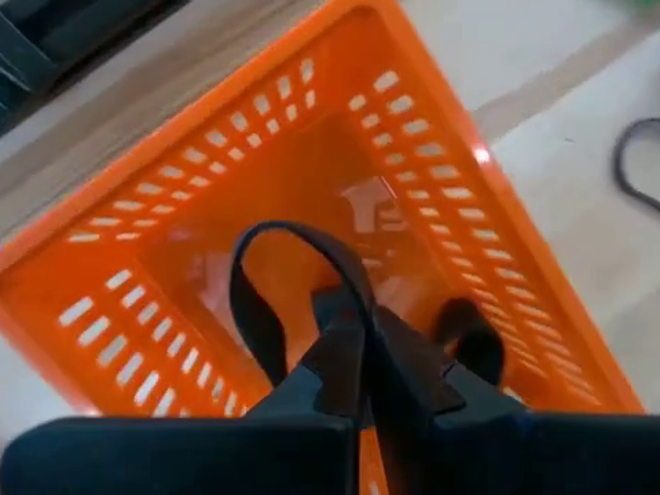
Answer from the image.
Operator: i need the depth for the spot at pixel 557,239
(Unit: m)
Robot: 0.170 metres.
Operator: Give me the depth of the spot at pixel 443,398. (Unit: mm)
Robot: Roughly 63 millimetres from the viewpoint.
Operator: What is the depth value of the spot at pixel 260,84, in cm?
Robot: Depth: 9.8 centimetres.
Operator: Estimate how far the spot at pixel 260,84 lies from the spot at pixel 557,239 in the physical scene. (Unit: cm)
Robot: 12.9 centimetres or so.
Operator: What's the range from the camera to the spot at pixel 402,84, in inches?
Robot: Roughly 4.2 inches from the viewpoint.
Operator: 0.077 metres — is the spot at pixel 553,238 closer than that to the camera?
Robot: no
